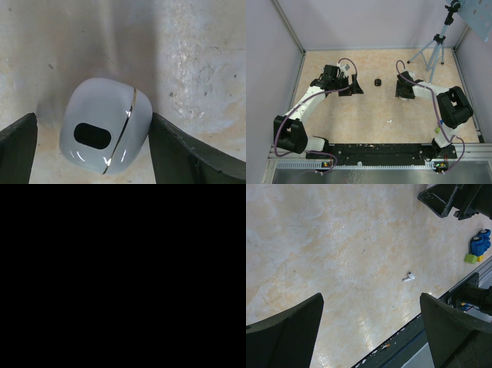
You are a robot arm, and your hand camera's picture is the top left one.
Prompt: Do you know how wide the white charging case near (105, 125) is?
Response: 4.4 centimeters

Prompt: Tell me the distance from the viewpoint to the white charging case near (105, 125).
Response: 12.5 centimeters

